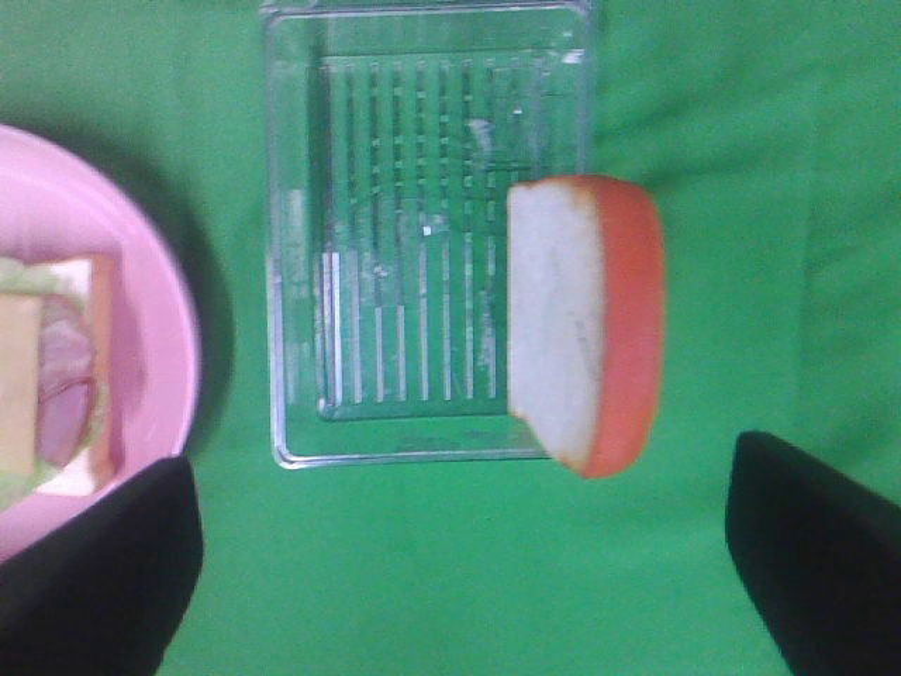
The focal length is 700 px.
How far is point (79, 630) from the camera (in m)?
0.085
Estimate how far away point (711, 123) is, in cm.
33.4
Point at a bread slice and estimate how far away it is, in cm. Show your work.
Location: (586, 238)
Edges: (586, 176), (586, 476)
Span in pixels = 476 − 176 = 300 px
Real span ≈ 9.6 cm
Depth = focal length × real span / span in pixels = 700 × 9.6 / 300 = 22.4 cm
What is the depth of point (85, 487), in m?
0.325
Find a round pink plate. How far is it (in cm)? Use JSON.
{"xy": [61, 210], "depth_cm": 33.2}
